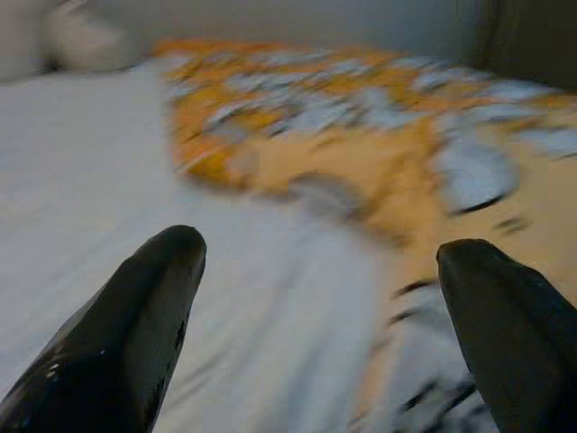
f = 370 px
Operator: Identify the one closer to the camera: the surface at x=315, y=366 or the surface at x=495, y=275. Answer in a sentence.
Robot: Checking the surface at x=315, y=366 against the surface at x=495, y=275, the one with less depth is the surface at x=495, y=275.
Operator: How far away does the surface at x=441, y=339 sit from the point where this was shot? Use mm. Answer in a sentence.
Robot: The surface at x=441, y=339 lies at roughly 281 millimeters from the camera.
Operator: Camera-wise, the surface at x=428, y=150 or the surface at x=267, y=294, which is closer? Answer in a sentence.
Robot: When the surface at x=428, y=150 and the surface at x=267, y=294 are compared by distance to the camera, the closer is the surface at x=267, y=294.
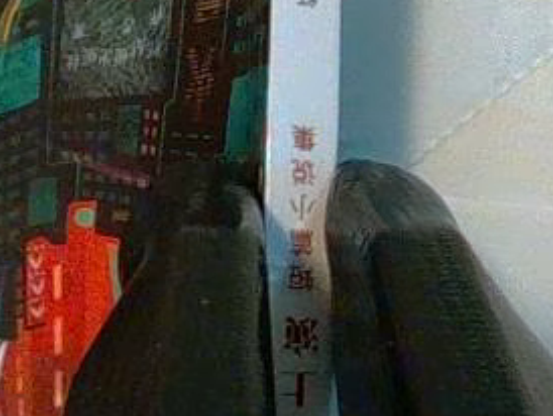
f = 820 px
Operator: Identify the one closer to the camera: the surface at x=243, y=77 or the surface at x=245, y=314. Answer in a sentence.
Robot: Checking the surface at x=243, y=77 against the surface at x=245, y=314, the one with less depth is the surface at x=245, y=314.
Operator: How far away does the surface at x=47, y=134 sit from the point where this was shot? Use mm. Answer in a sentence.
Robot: The surface at x=47, y=134 lies at roughly 139 millimeters from the camera.
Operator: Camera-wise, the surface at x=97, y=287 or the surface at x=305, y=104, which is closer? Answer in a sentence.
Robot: When the surface at x=97, y=287 and the surface at x=305, y=104 are compared by distance to the camera, the closer is the surface at x=305, y=104.
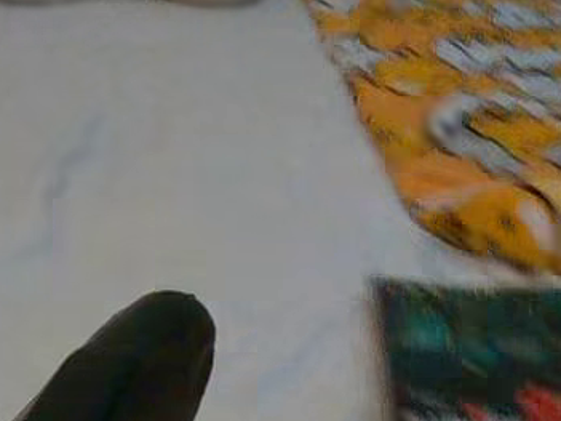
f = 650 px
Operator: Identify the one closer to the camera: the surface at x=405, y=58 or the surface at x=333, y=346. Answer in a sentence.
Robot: Checking the surface at x=405, y=58 against the surface at x=333, y=346, the one with less depth is the surface at x=333, y=346.
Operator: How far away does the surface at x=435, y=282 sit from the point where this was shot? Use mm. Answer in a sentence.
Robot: The surface at x=435, y=282 lies at roughly 425 millimeters from the camera.
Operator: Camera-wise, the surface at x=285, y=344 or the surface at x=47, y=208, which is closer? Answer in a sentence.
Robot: When the surface at x=285, y=344 and the surface at x=47, y=208 are compared by distance to the camera, the closer is the surface at x=285, y=344.
